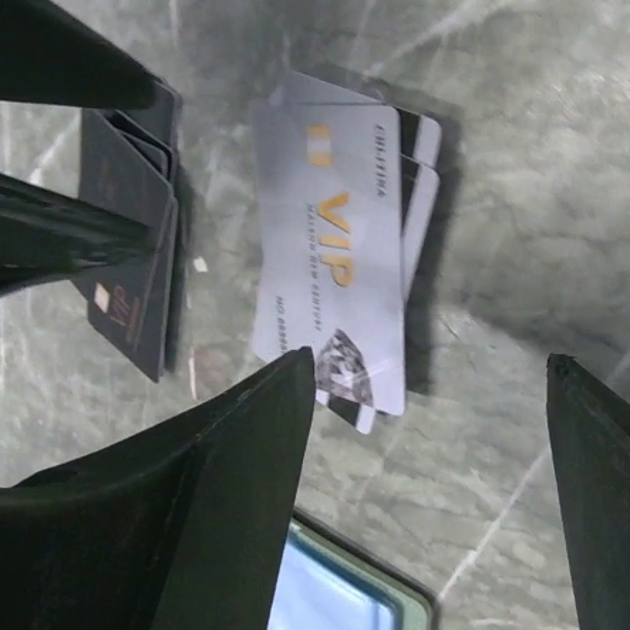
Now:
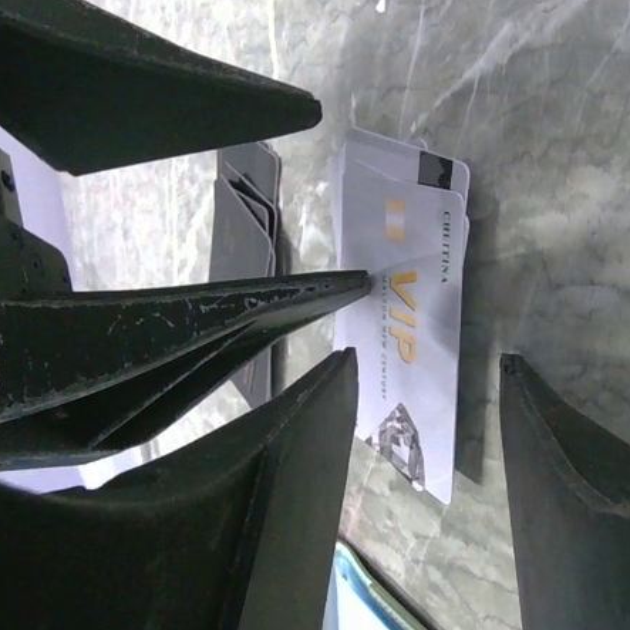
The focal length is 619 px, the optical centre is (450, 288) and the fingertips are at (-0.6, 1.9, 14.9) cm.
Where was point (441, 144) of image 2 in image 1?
[400, 96]
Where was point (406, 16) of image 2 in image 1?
out of view
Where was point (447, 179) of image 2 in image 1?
[414, 133]
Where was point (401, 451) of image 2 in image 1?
[343, 378]
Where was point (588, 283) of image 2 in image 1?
[558, 236]
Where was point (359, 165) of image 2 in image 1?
[289, 106]
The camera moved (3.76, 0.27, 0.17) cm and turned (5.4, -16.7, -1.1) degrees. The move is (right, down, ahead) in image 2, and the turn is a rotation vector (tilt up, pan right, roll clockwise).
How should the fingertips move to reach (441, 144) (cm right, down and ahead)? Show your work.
Match in image 1: (400, 96)
Lens distortion: small
Corrected for the turn = (400, 96) rotated by (-5.4, 16.7, 1.1) degrees = (585, 156)
Disparity in x = 585 - 441 = 144 px
Pixels from centre = 585 - 450 = 135 px
Depth = (focal length · move right - pixels from centre · move ahead) / disparity = (619 · 3.76 - 135 · 0.17) / 144 = (2327.44 - 22.95) / 144 = 2304.49 / 144 = 16.0 cm
Right of the camera = (x - centre x) · depth / focal length = (441 - 450) · 16.0 / 619 = -0.2 cm
Down from the camera = (y - centre y) · depth / focal length = (144 - 288) · 16.0 / 619 = -3.7 cm
From the fingertips = (right, down, depth) - fingertips = (-0.2, -3.7, 16.0) - (-0.6, 1.9, 14.9) = (0.4, -5.6, 1.1) cm
Between the fingers? no
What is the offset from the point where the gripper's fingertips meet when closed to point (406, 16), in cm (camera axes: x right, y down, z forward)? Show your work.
Match in image 1: out of view, so can't triangulate
Estimated depth ≈ 16.3 cm
Right of the camera = (x - centre x) · depth / focal length = (406 - 450) · 16.3 / 619 = -1.2 cm
Down from the camera = (y - centre y) · depth / focal length = (16 - 288) · 16.3 / 619 = -7.2 cm
From the fingertips = (right, down, depth) - fingertips = (-1.2, -7.2, 16.3) - (-0.6, 1.9, 14.9) = (-0.6, -9.1, 1.4) cm
Between the fingers? no
